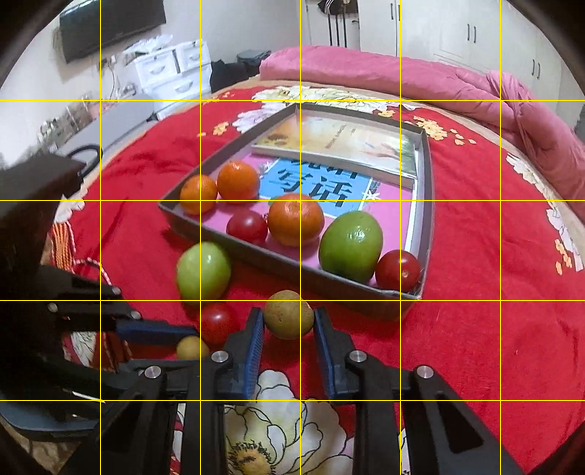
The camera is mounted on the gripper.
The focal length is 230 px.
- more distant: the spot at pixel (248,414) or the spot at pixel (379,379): The spot at pixel (248,414)
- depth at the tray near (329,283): 5.1in
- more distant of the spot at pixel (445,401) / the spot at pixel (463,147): The spot at pixel (463,147)
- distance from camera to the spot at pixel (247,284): 6.4in
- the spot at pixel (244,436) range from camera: 4.0in
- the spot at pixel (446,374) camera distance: 4.0in
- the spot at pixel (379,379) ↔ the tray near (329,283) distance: 2.8in
